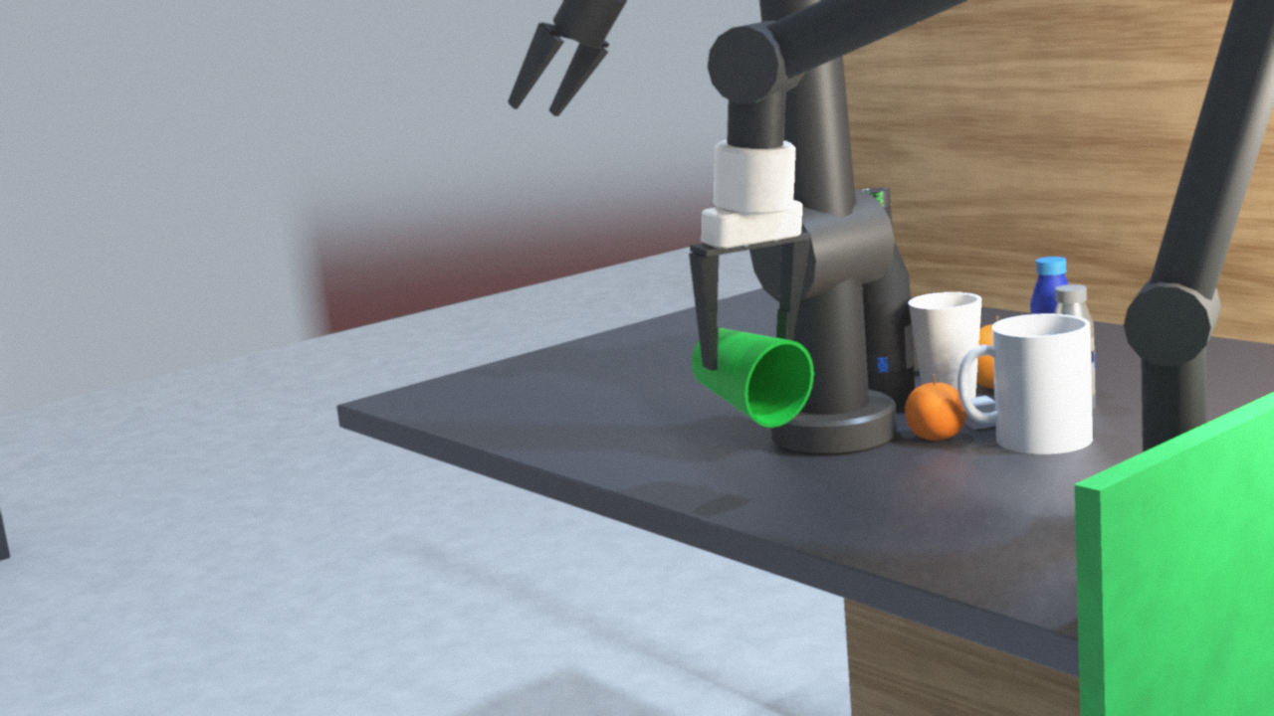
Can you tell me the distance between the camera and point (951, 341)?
156.5 centimetres

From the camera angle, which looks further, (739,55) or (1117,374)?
(1117,374)

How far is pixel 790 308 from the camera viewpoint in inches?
53.92

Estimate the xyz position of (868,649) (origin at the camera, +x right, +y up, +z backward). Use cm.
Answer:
(38.1, -48.1, -250.5)

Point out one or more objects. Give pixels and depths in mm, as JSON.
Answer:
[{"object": "cup", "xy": [946, 335], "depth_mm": 1564}]

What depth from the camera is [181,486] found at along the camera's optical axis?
440.8 centimetres

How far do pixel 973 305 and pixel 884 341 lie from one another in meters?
0.103

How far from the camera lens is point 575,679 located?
2944 mm

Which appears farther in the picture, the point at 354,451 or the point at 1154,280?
the point at 354,451

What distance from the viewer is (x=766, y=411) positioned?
53.67 inches

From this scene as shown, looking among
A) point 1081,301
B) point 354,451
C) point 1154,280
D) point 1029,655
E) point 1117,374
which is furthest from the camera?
point 354,451

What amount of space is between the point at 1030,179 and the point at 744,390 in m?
0.894

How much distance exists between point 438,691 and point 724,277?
3.881m

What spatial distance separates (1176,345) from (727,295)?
510.1cm

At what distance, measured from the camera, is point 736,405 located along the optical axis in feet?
4.396

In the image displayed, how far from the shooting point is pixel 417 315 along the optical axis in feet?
21.196

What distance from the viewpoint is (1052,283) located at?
62.15 inches

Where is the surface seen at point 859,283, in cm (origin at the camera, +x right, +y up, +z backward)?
(21.8, 7.3, -149.1)
